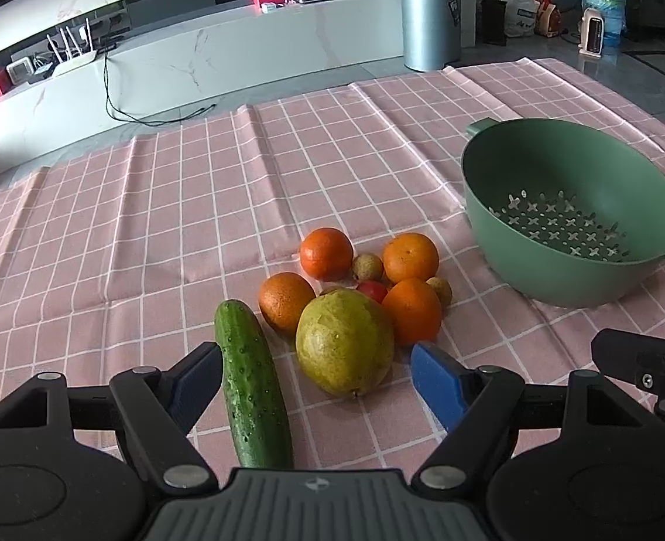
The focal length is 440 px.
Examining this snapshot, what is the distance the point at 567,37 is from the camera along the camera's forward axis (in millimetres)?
1979

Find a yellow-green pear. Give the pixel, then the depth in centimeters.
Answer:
(344,343), 25.4 centimeters

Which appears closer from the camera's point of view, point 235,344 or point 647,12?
point 235,344

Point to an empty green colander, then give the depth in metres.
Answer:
(571,211), 0.391 metres

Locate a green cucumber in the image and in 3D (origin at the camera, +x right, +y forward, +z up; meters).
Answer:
[252,393], at (-0.048, 0.258, -0.076)

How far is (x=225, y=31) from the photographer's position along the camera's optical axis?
4.875 feet

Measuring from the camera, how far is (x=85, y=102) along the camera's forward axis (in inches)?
57.55

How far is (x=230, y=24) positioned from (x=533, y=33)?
1.611 metres

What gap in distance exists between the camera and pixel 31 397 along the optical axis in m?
0.077

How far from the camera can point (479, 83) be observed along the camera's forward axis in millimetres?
612

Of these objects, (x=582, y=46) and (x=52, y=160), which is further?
(x=582, y=46)

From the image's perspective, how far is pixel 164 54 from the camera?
1.462 metres

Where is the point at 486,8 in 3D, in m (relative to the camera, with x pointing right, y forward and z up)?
(0.767, 1.754, 1.257)

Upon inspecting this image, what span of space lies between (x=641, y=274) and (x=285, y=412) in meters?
0.260

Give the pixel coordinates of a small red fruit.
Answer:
[372, 291]

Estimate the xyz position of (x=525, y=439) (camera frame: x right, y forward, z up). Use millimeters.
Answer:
(122, 243, -108)

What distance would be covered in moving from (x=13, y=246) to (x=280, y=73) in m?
1.474

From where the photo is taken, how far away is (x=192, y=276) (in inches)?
15.02

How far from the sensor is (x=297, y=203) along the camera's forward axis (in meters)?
0.440

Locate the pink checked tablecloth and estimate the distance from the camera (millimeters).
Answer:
[79,235], 444 millimeters

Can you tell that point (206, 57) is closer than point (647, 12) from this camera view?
Yes

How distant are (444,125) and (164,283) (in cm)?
38.7
